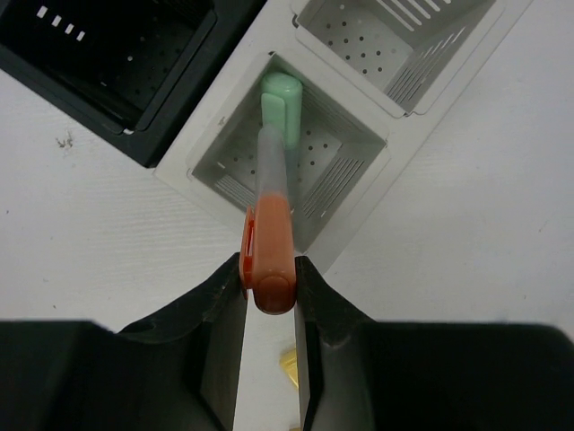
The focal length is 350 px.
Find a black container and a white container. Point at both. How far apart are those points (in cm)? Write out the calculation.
Black container: pixel (128, 66), depth ≈ 26.7 cm
White container: pixel (368, 120), depth ≈ 17.9 cm
Gap in the image plane ≈ 17.6 cm
Depth gap = 26.7 − 17.9 = 8.8 cm
Straight-line distance = √(gap in the image plane² + depth gap²) = √(17.6² + 8.8²) = 19.7 cm
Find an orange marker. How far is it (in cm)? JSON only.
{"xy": [267, 249], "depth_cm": 12.0}
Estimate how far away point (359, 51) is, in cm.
27.4
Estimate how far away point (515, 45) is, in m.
0.30
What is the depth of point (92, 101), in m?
0.18
